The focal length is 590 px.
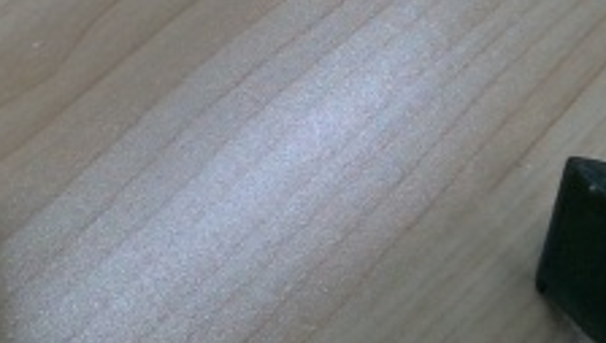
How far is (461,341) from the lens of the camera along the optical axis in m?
0.099

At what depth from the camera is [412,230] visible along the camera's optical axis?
106 mm

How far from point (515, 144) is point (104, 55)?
0.079m

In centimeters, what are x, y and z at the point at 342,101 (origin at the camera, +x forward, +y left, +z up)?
(11.4, -0.7, 1.3)

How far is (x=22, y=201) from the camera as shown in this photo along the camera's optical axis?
9.6 cm

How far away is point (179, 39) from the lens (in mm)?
114

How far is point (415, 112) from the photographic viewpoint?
11.6 centimetres

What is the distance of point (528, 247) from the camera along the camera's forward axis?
0.108 m

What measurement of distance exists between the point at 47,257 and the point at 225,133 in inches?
1.51

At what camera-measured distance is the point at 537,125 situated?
11.9 centimetres

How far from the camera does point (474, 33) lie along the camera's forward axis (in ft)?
0.413

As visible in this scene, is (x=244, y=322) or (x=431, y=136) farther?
(x=431, y=136)

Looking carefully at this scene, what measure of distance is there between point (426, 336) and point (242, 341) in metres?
0.030

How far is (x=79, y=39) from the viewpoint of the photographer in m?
0.111

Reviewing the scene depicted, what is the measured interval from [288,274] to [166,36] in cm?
5.2

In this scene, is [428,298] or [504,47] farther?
[504,47]

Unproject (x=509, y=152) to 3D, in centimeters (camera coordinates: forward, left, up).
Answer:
(11.5, -3.7, 0.3)

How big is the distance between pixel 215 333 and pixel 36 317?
29mm

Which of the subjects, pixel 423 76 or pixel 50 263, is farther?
pixel 423 76

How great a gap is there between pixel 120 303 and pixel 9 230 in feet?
0.076

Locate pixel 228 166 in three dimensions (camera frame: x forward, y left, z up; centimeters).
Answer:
(10.5, 1.4, 0.1)
